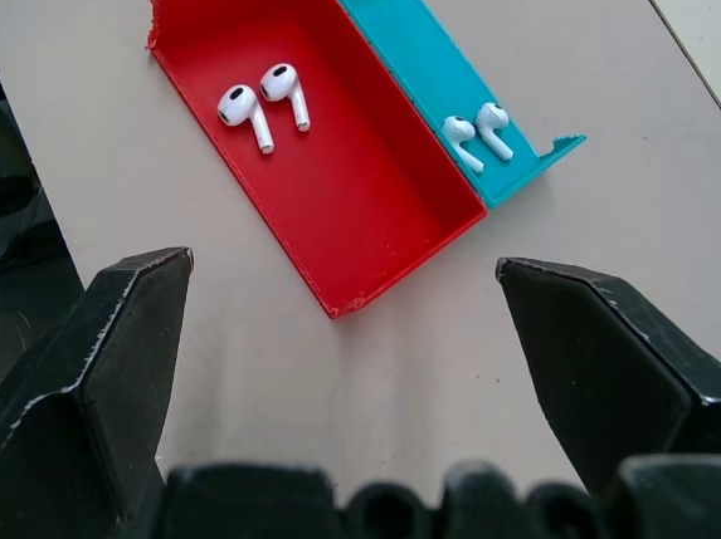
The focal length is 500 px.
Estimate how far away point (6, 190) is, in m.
0.606
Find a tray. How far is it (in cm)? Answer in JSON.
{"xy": [361, 196], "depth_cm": 22.5}
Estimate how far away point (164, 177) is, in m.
0.205
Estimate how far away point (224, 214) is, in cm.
20.8
